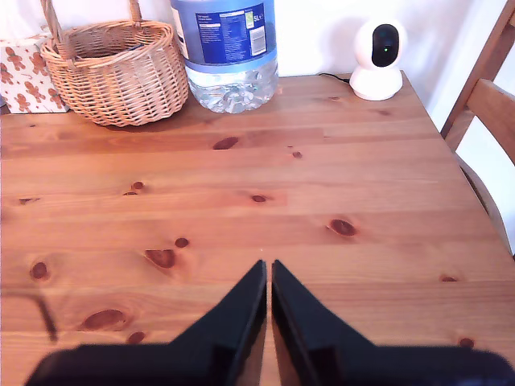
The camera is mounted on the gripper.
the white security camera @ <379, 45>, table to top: 12 centimetres
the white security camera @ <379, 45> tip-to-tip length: 12 centimetres
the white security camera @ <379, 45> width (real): 6 centimetres
